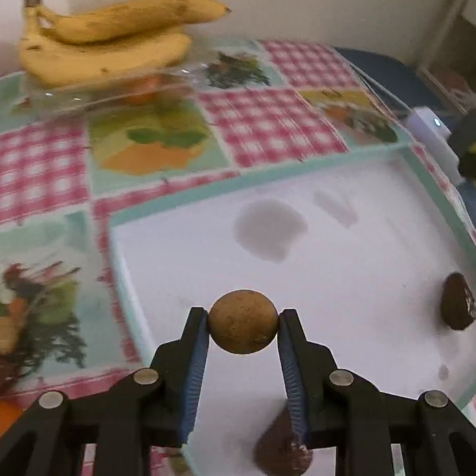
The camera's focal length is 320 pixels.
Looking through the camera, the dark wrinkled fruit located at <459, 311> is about 0.199 meters away.
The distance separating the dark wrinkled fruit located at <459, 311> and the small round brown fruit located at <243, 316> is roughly 0.196 meters.
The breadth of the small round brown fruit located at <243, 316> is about 0.025 meters.
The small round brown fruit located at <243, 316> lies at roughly 0.107 meters from the camera.
